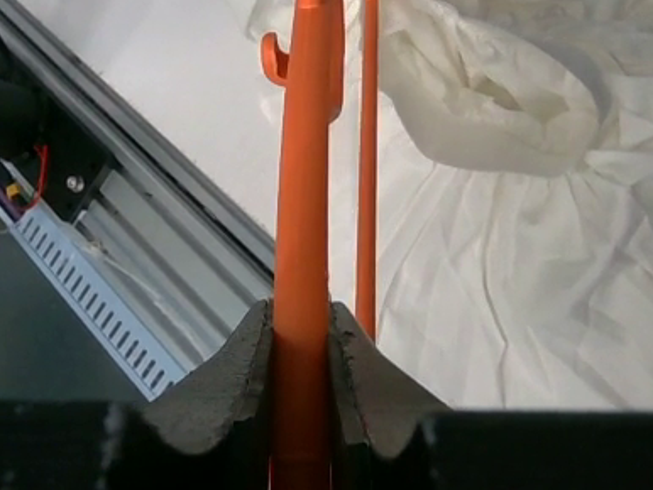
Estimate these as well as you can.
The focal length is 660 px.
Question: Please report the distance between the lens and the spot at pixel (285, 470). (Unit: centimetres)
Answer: 11.6 cm.

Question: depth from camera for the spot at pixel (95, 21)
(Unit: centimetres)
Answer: 53.0 cm.

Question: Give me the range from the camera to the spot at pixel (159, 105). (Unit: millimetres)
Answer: 503 mm.

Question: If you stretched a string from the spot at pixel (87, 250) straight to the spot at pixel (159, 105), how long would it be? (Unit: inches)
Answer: 5.6 in.

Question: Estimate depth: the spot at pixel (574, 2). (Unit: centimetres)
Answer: 36.7 cm.

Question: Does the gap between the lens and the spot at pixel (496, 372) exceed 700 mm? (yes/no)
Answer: No.

